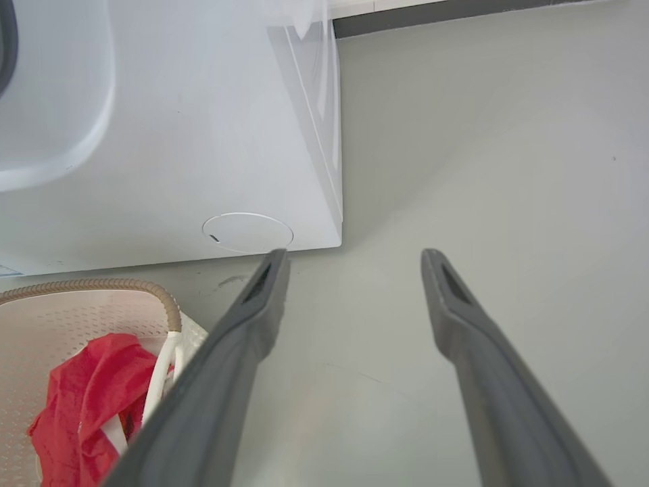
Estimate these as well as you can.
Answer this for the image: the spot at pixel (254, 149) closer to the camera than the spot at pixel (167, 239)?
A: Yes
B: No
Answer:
A
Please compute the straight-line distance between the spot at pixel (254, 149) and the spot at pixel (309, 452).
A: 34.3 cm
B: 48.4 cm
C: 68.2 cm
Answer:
A
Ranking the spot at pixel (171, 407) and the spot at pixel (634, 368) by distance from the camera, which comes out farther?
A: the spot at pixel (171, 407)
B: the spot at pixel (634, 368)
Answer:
B
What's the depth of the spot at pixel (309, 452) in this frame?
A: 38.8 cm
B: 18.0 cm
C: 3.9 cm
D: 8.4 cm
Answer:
A
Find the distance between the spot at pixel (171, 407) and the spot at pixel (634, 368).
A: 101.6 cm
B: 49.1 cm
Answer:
B
